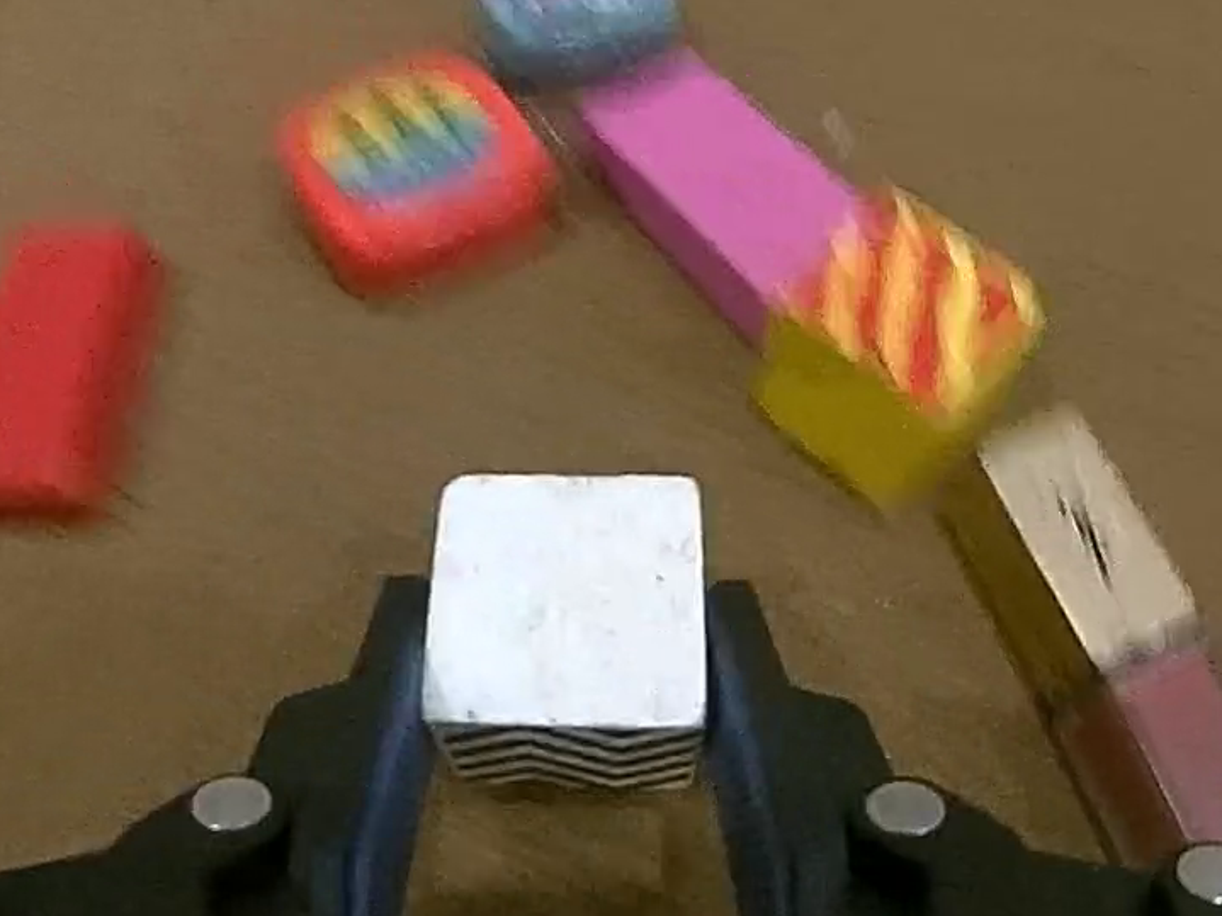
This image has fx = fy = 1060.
Q: When painting this scene from back to front, would the red block near (68, 328) be painted after the white zigzag cube near (568, 590)?
A: no
Q: To stack the yellow striped cube near (899, 344) on top of the white zigzag cube near (568, 590), which way across the picture must the yellow striped cube near (899, 344) be moved, right or left?
A: left
Q: To tow the yellow striped cube near (899, 344) over to the white zigzag cube near (568, 590), which way should the robot drag it, right or left?
A: left
Q: Trimming the image upward from its lower edge, which of the white zigzag cube near (568, 590) or the yellow striped cube near (899, 344) is the first to be trimmed off?
A: the white zigzag cube
